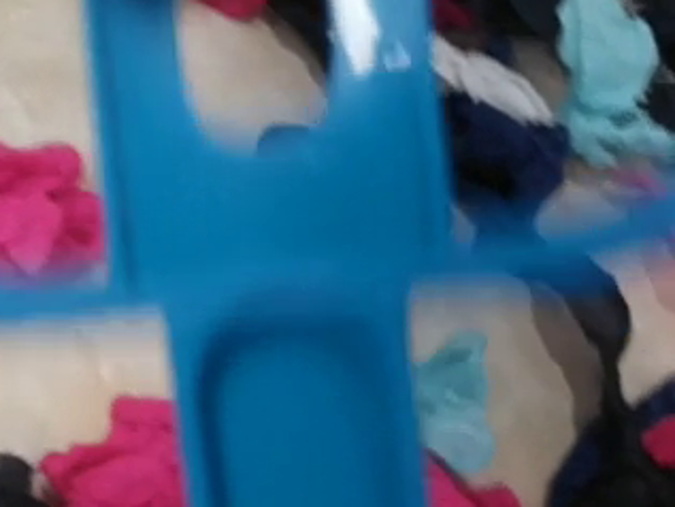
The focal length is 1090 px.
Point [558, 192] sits 37.8 cm from the camera.
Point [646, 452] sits 29.9 cm from the camera.
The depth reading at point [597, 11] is 38.2 cm.
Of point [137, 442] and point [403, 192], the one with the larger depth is point [137, 442].
